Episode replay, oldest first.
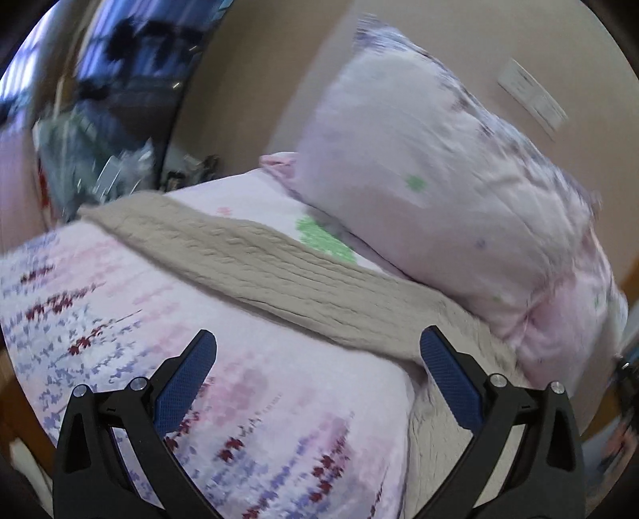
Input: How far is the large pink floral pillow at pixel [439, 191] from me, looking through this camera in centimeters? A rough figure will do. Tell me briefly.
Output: Approximately 30 cm.
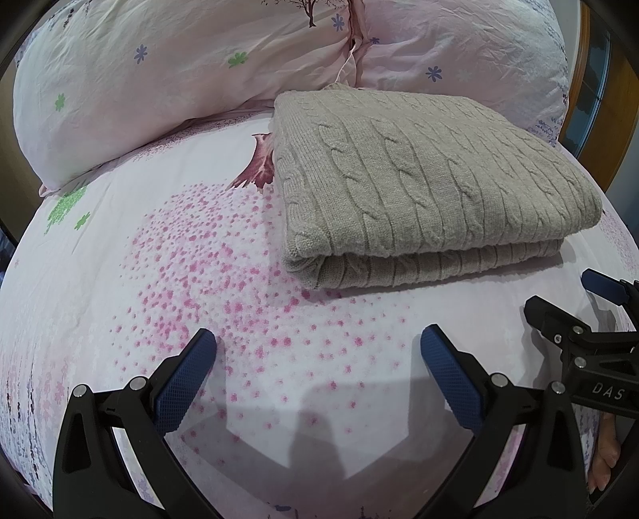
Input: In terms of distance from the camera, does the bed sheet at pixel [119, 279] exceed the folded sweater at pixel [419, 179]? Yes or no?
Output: yes
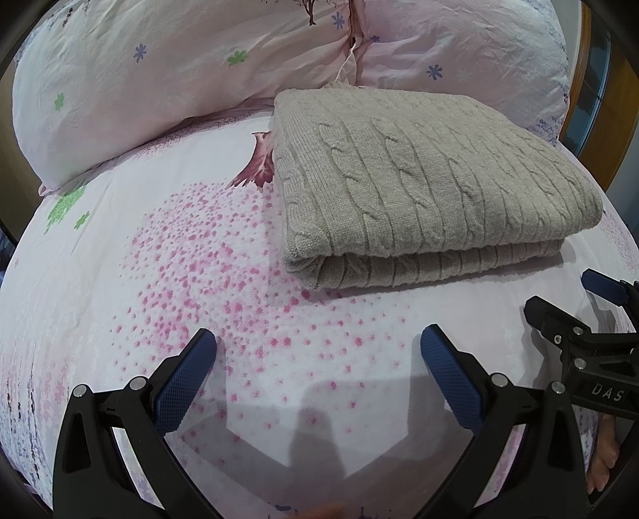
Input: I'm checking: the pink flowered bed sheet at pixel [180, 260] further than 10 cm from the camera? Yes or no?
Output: yes
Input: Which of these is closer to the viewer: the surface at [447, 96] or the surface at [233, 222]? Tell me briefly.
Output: The surface at [233, 222], it seems.
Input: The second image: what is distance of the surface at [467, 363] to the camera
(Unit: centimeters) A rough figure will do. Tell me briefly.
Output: Around 7 cm.
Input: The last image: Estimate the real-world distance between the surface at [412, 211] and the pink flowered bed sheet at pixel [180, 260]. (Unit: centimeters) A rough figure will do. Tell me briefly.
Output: Close to 14 cm.
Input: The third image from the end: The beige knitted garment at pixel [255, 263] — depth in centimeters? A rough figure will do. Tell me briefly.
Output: 22 cm, roughly.
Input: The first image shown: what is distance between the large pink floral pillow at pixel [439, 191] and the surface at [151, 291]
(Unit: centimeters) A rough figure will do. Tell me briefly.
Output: Looks like 34 cm.
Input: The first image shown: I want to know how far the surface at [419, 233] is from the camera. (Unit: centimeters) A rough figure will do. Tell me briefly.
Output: Somewhere near 33 cm.
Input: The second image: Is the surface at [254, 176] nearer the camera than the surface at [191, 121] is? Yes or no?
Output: yes
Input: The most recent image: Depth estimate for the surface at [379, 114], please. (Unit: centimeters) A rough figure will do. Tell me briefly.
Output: 12 cm, roughly.
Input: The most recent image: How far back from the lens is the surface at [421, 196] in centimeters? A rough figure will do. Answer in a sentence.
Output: I'd say 10 cm.
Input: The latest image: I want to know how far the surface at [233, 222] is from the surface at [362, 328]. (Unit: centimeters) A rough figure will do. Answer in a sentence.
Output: It's about 11 cm.
